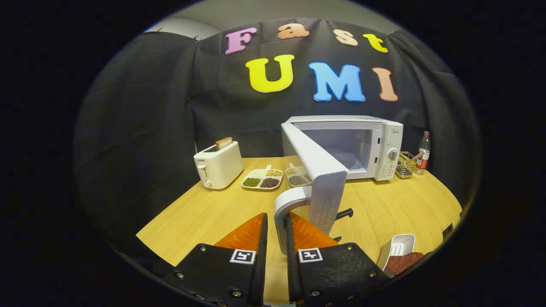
Depth check: which is nearer the camera, the open microwave door located at (x=319, y=170) or the dial markings located at (x=392, y=154)?
open microwave door
whats closer to the camera the door handle located at (x=280, y=206) or the bench located at (x=204, y=217)
door handle
How far away does the spot at pixel (x=184, y=77) sit from the point where this was shot? Use mm.
626
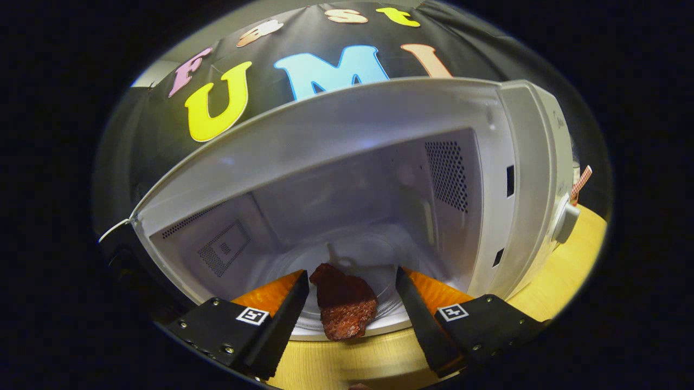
Depth check: which is nearer the camera, the microwave located at (x=347, y=179) or the spot at pixel (x=362, y=307)?
spot at pixel (x=362, y=307)
whats closer to the camera the spot at pixel (x=459, y=237) or the spot at pixel (x=482, y=180)
spot at pixel (x=482, y=180)
How far away does the spot at pixel (x=372, y=331) sit from the point where this was shot? Use mm.
122
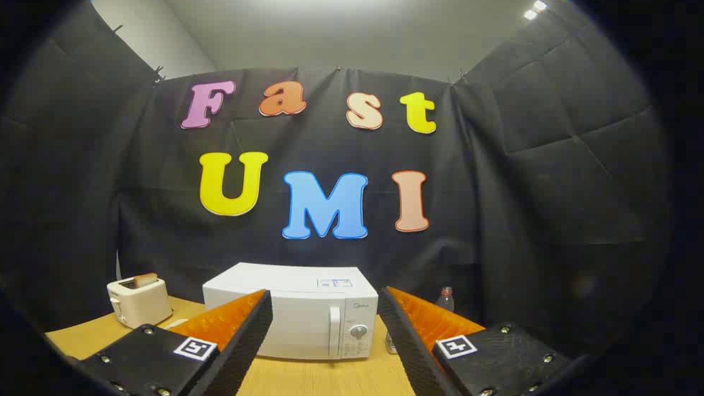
Depth check: which is nearer the camera, the spot at pixel (x=283, y=47) or the closed white boxy microwave located at (x=294, y=311)?
closed white boxy microwave located at (x=294, y=311)
whats closer to the camera the spot at pixel (x=223, y=67) or the spot at pixel (x=371, y=290)
spot at pixel (x=371, y=290)
How far away does the spot at pixel (x=451, y=124) sit from the point where this was shot? Use mm.
1065
